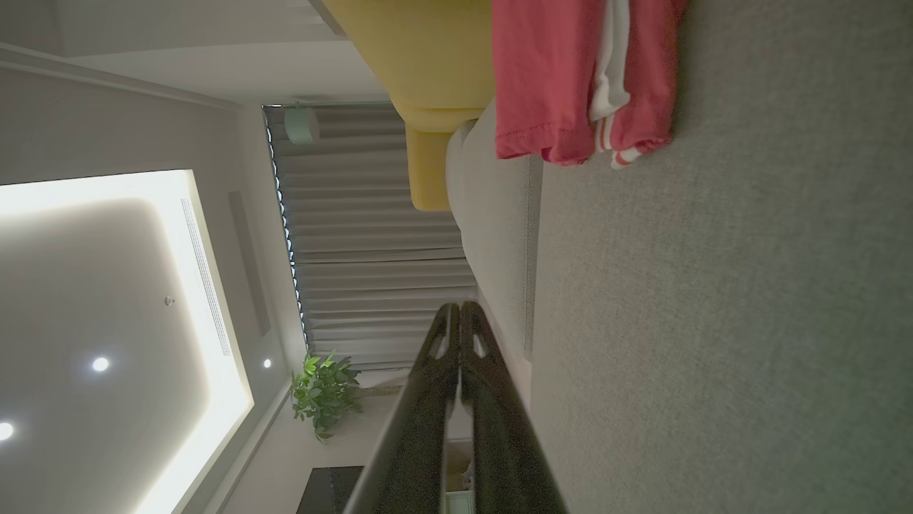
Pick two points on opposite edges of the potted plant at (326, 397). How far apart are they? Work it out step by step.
True span: about 73.9 cm
Opposite edges: (324, 359), (329, 436)
Span in pixels = sqrt((329 - 324)^2 + (436 - 359)^2) = 77 px
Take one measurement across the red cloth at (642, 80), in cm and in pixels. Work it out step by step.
True span: about 2.2 cm
Opposite edges: (624, 78), (675, 85)
Span in pixels = sqrt((675 - 624)^2 + (85 - 78)^2) = 51 px
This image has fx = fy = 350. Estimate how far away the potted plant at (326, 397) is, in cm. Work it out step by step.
Depth = focal length * true span / span in pixels = 350 * 73.9 / 77 = 335.9 cm
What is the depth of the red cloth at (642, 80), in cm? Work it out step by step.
Depth = focal length * true span / span in pixels = 350 * 2.2 / 51 = 15.1 cm
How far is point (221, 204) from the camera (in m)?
3.07
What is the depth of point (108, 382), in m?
2.08
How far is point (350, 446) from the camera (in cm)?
314.4
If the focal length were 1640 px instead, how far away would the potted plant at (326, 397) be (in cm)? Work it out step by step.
Depth = focal length * true span / span in pixels = 1640 * 73.9 / 77 = 1574.0 cm
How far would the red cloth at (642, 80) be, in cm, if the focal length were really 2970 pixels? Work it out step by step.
Depth = focal length * true span / span in pixels = 2970 * 2.2 / 51 = 128.1 cm
